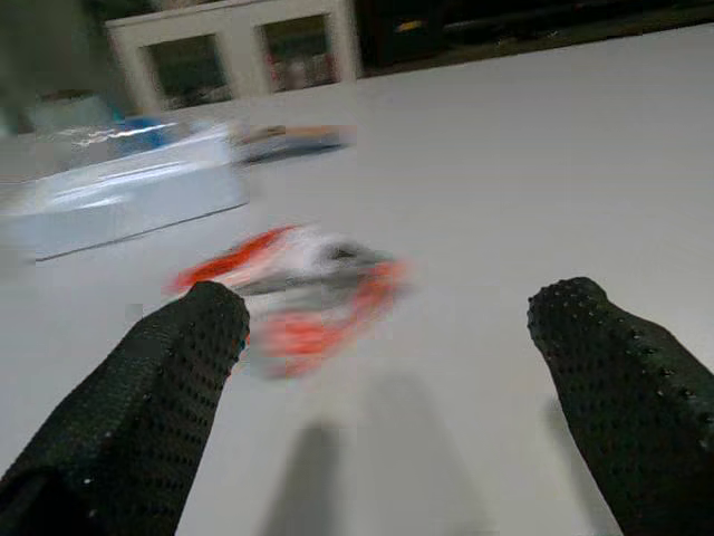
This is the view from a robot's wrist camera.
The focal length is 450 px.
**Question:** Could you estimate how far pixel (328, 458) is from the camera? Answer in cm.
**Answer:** Roughly 13.8 centimetres from the viewpoint.

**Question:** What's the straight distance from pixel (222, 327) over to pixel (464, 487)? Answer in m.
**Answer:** About 0.082 metres apart.

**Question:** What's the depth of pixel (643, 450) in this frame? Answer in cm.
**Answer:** Estimated at 6.7 centimetres.

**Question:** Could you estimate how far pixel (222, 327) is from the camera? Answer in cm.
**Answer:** 8.6 centimetres from the camera.

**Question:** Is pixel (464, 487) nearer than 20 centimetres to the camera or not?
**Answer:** yes

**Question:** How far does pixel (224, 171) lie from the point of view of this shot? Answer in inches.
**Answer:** 12.3 inches.

